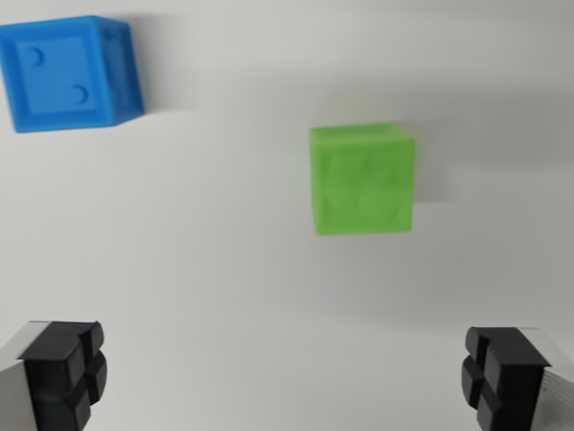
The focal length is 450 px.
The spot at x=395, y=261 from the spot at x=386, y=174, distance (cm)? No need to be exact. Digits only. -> 9
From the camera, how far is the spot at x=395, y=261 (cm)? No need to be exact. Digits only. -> 32
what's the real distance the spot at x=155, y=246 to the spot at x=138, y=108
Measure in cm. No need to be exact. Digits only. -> 9
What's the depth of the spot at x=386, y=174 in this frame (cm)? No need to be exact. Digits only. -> 25
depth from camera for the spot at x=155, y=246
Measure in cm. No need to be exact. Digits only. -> 31
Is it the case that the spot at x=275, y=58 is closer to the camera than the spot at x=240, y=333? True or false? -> True
